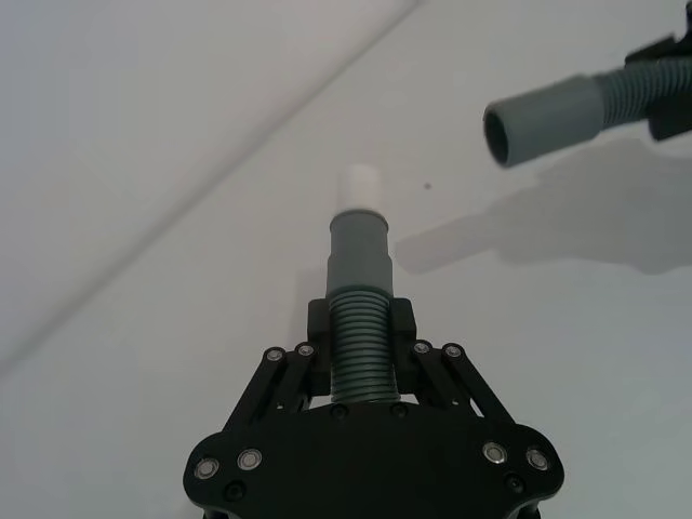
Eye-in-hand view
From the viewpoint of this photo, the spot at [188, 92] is twenty-nine centimetres away.
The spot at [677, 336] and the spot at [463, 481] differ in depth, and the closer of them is the spot at [463, 481].
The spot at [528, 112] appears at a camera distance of fourteen centimetres.
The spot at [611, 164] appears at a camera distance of twenty-three centimetres.
